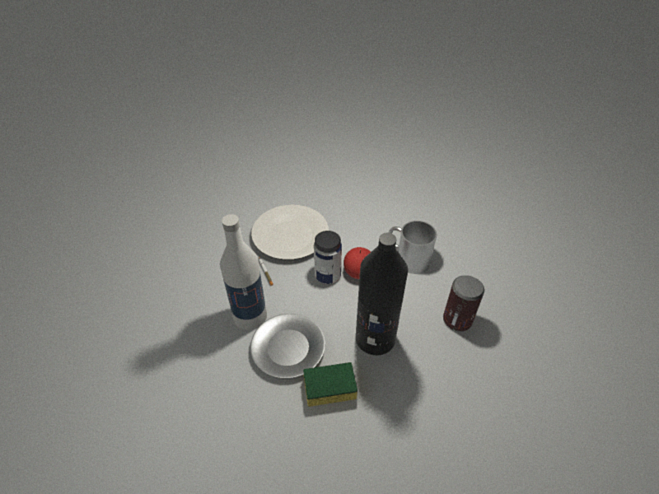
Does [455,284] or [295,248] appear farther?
[295,248]

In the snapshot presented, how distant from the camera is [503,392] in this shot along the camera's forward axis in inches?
38.07

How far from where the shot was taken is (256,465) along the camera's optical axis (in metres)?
0.871

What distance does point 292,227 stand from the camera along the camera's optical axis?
1.284 meters

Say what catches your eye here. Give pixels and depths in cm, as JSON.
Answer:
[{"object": "sponge", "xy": [329, 384], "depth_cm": 93.9}, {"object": "mug", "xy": [413, 252], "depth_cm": 112.5}, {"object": "plate", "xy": [287, 231], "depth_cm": 127.3}, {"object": "bottle", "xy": [242, 278], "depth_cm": 94.0}]

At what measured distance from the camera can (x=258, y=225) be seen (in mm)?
1269

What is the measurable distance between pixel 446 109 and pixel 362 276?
104.1cm

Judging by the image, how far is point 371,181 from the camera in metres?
1.422

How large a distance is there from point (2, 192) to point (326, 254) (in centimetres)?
100.3

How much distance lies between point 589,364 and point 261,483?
27.73 inches

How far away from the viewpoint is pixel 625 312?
1.100 m

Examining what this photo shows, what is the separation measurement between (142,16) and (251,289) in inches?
73.94

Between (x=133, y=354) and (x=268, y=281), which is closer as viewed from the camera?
(x=133, y=354)

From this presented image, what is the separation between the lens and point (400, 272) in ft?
2.811

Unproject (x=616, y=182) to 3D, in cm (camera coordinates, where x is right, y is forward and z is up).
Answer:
(84.4, 141.8, 19.0)

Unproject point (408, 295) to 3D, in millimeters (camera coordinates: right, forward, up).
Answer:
(187, 1134, -113)

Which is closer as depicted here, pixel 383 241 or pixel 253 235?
pixel 383 241

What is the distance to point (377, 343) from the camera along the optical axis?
3.250ft
